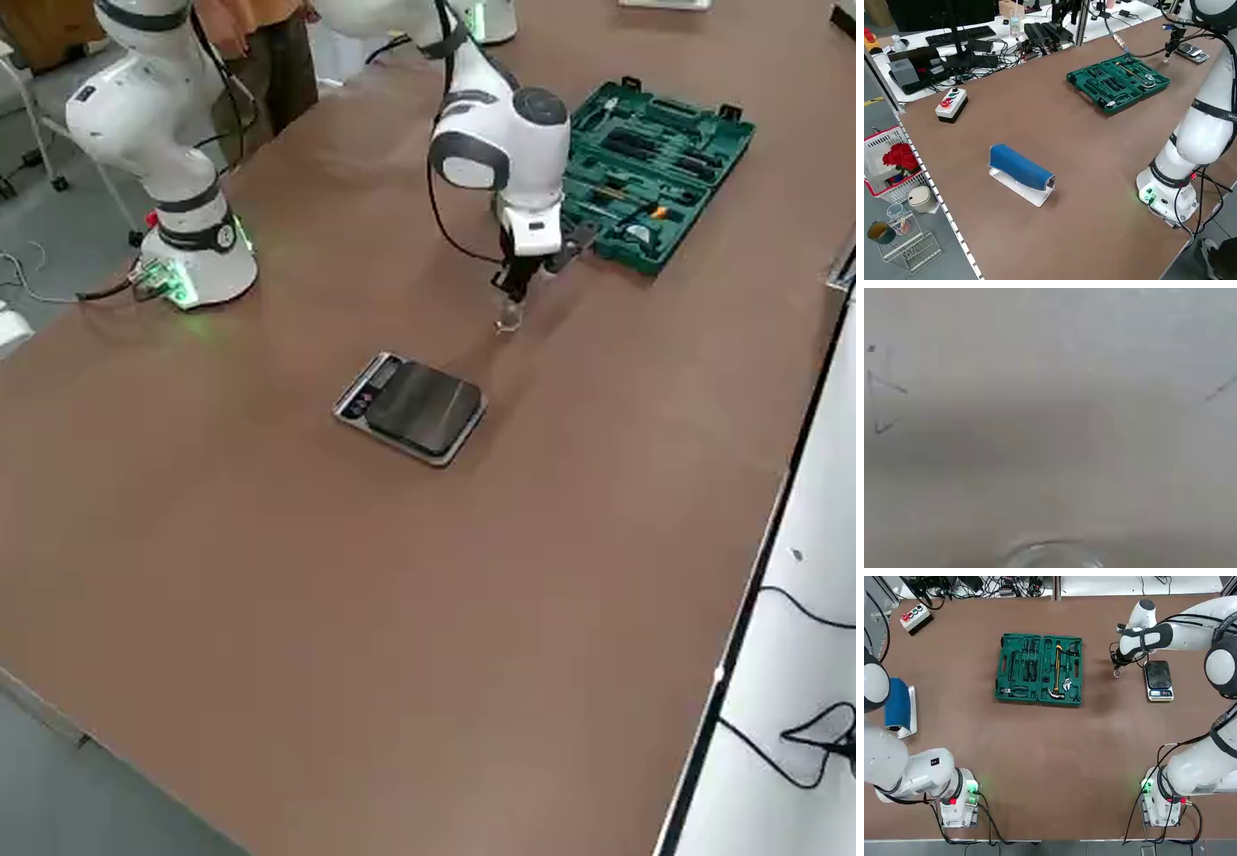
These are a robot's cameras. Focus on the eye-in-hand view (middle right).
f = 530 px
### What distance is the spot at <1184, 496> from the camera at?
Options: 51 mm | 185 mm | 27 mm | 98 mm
185 mm

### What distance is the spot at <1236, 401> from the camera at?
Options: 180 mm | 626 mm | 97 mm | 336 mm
180 mm

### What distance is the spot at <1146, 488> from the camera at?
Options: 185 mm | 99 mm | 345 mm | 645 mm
185 mm

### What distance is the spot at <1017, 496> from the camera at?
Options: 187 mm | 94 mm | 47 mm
187 mm

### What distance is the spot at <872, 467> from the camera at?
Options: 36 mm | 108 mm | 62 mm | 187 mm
187 mm

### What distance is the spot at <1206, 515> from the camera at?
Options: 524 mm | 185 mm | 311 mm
185 mm

